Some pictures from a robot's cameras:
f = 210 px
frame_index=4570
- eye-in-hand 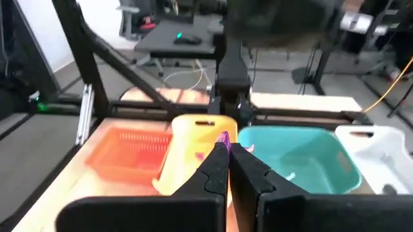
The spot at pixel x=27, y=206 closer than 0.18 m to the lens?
no
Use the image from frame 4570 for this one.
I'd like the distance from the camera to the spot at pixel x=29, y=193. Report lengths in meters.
approx. 0.42 m
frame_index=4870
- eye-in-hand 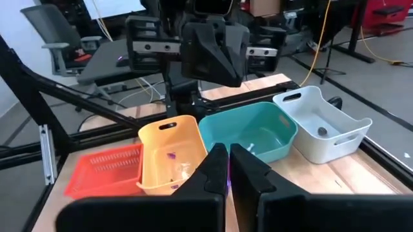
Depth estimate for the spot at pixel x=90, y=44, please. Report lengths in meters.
approx. 2.55 m
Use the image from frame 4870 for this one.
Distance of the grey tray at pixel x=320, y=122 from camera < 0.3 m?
no
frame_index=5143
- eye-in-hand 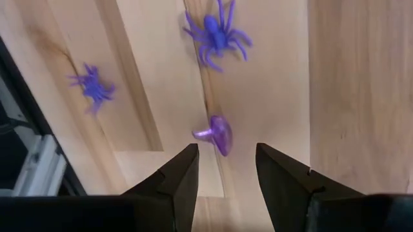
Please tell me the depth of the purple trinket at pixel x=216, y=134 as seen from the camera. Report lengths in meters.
approx. 0.12 m
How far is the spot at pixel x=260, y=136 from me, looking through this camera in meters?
approx. 0.11 m
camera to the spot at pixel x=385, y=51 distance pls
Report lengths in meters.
approx. 0.08 m
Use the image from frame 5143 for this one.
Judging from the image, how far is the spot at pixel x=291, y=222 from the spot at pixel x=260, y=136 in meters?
approx. 0.05 m
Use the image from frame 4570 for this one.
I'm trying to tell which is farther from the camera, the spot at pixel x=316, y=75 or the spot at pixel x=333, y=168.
the spot at pixel x=316, y=75
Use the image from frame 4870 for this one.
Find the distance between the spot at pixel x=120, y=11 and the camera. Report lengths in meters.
approx. 2.58 m
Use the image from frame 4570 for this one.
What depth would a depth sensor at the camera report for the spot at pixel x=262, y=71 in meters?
approx. 2.72 m
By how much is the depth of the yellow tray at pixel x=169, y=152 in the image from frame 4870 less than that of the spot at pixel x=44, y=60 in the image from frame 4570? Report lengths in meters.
1.57 m
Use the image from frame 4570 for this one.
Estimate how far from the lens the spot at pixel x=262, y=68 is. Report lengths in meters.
approx. 2.80 m
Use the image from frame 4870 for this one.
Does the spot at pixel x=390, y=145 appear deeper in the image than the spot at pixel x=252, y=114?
yes
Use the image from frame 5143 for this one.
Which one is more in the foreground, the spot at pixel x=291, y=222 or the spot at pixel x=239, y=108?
the spot at pixel x=291, y=222
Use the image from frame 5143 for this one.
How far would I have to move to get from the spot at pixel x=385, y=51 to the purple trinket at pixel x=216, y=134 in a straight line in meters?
approx. 0.08 m
